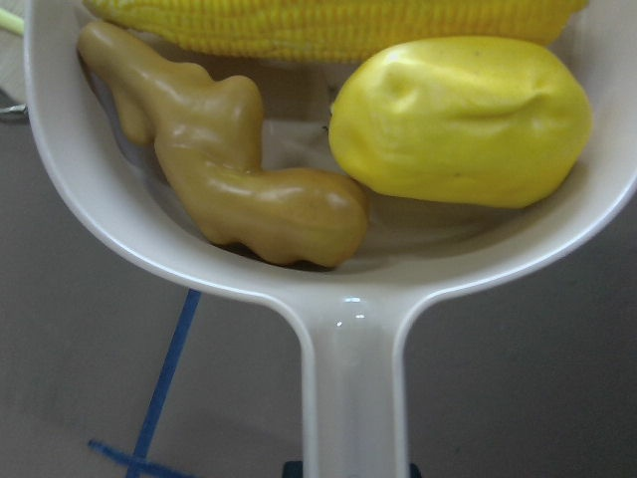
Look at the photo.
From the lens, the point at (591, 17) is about 186 mm away.
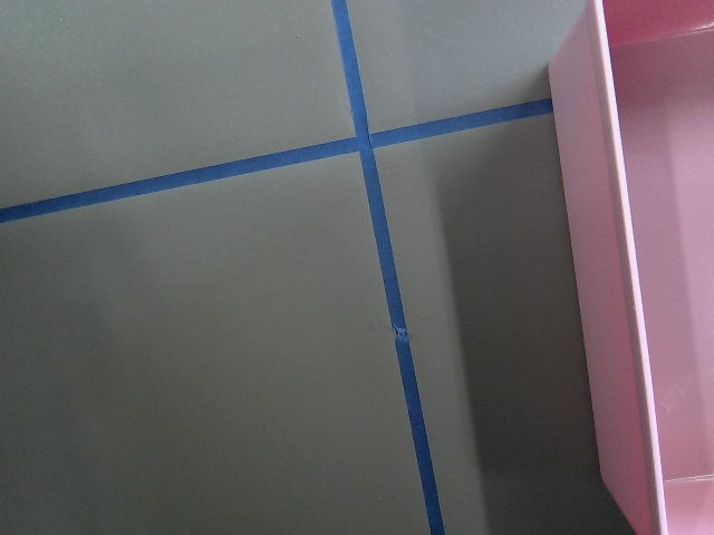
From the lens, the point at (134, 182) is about 369 mm away.
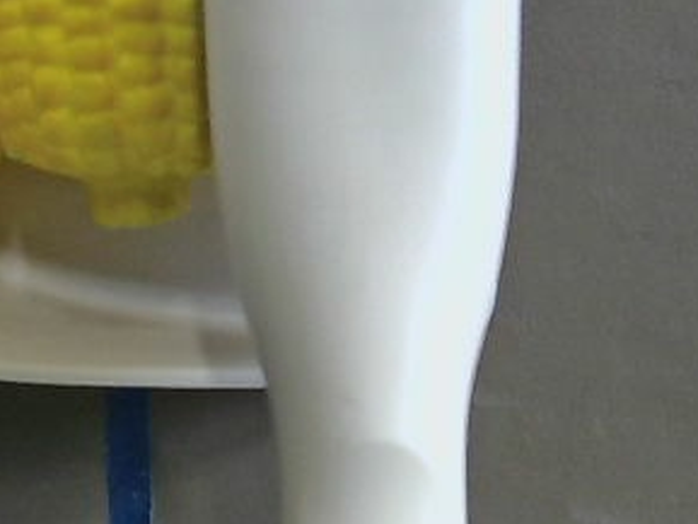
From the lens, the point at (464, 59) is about 123 mm away.
